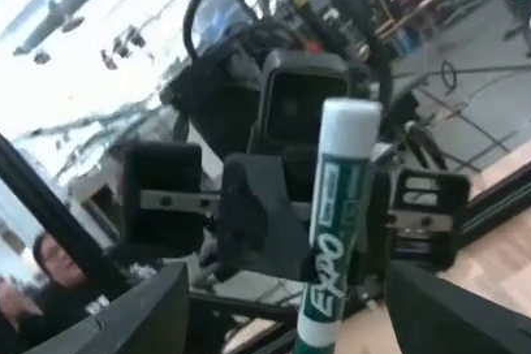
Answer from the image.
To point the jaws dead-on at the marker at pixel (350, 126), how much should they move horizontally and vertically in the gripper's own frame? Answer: Right: 2.2 centimetres, then up: 3.2 centimetres.
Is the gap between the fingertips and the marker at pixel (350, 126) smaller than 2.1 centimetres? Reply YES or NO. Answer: NO.
